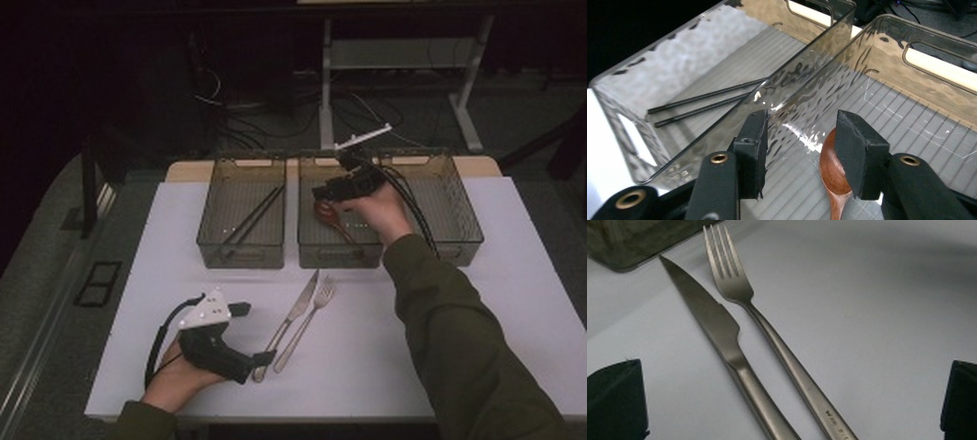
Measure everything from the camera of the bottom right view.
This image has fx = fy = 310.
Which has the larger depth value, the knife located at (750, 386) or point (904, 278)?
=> point (904, 278)
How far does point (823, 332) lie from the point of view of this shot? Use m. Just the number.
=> 0.206
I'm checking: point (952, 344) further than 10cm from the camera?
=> Yep
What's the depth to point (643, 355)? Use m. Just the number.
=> 0.166
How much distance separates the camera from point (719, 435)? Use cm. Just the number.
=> 14.1
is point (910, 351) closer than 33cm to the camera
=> Yep
